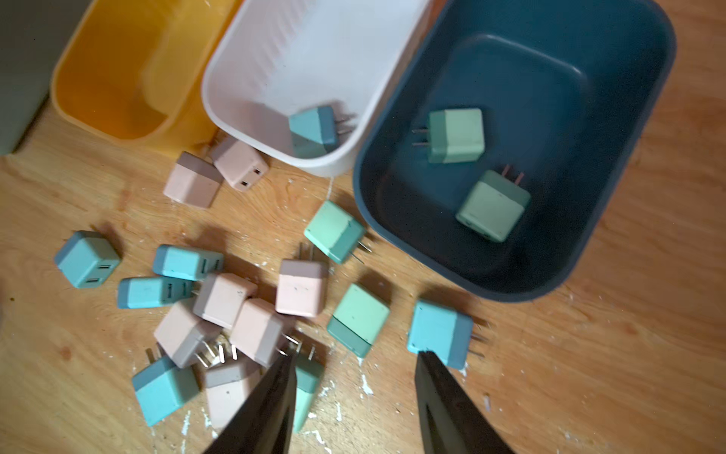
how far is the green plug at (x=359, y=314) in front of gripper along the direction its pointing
That'd be 9.9 centimeters.
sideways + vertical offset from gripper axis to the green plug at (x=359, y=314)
Go 0.3 centimeters right and 7.6 centimeters down.
